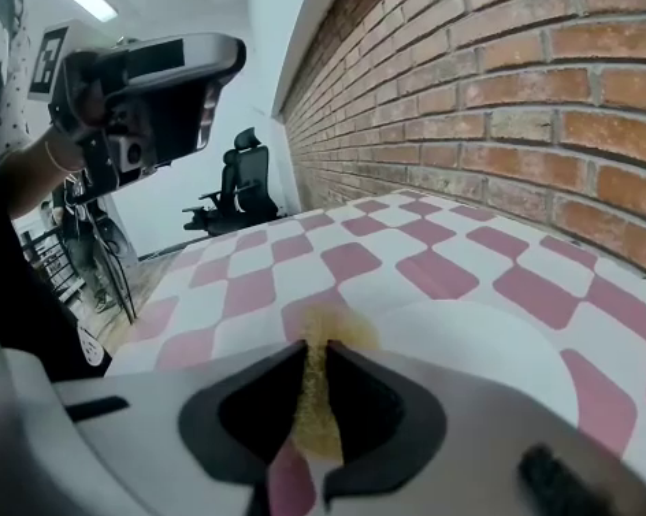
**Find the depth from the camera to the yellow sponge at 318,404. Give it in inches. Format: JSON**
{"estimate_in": 4.0}

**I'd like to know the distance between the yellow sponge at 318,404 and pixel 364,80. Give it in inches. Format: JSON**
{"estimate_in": 31.5}

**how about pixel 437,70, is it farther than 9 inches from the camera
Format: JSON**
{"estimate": true}

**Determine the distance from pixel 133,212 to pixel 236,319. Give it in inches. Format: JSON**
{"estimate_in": 135.9}

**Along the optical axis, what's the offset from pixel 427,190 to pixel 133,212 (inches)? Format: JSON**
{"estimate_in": 72.0}

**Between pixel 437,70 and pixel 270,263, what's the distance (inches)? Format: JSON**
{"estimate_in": 19.8}

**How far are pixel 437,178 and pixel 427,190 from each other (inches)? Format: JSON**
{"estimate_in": 1.9}

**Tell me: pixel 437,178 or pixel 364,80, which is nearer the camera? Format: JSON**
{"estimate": "pixel 437,178"}

